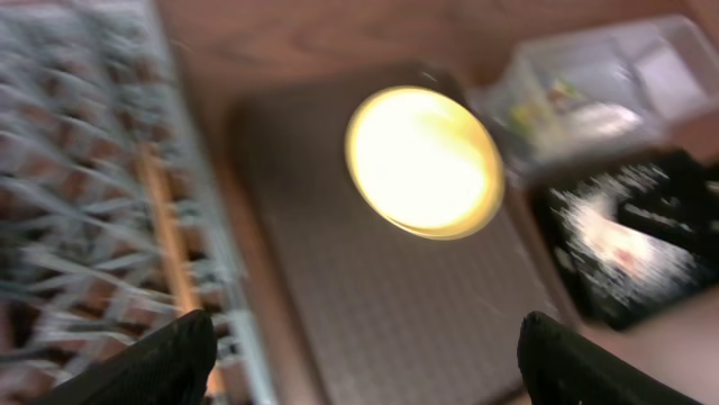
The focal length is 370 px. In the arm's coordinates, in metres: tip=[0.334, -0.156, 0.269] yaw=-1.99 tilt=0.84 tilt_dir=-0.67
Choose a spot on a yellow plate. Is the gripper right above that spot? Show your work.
Yellow plate: pixel (420, 150)
Going straight down, the gripper lands at: (282, 334)
Offset right in the image ≈ 0.146 m
Offset up in the image ≈ 0.213 m
Image right, in the arm's axes = (cos(yaw), sin(yaw)) = (cos(-1.99), sin(-1.99)) = (-0.407, -0.913)
Image up, in the arm's axes = (-sin(yaw), cos(yaw)) = (0.913, -0.407)
Move = offset right × image right + offset up × image up = 0.146 × (-0.407, -0.913) + 0.213 × (0.913, -0.407) = (0.135, -0.220) m
New position = tip + move = (0.334, -0.156) + (0.135, -0.220) = (0.469, -0.376) m
Length of the move = √(0.135² + (-0.220)²) = 0.258 m
Lined up (within 0.02 m)? 0.258 ≥ 0.02, so no
